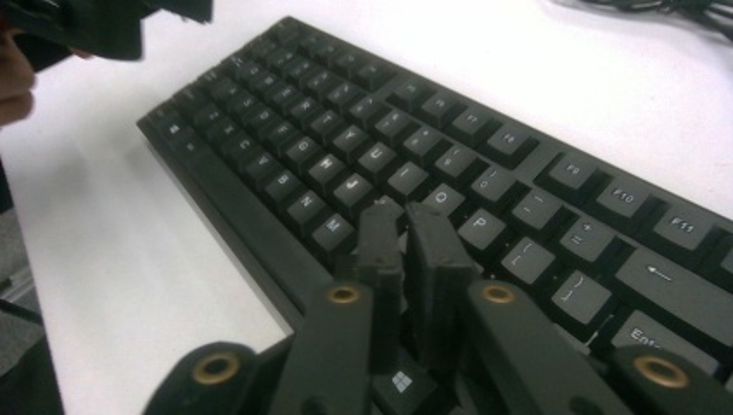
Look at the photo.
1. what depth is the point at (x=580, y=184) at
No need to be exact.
The depth is 5 inches.
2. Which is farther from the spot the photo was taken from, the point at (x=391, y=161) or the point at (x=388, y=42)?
I'd go with the point at (x=388, y=42).
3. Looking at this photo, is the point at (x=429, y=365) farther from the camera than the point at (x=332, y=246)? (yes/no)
no
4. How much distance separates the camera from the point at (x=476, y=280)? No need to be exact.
I'd estimate 3 inches.
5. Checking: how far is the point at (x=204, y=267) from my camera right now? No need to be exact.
The point at (x=204, y=267) sits about 7 inches away.
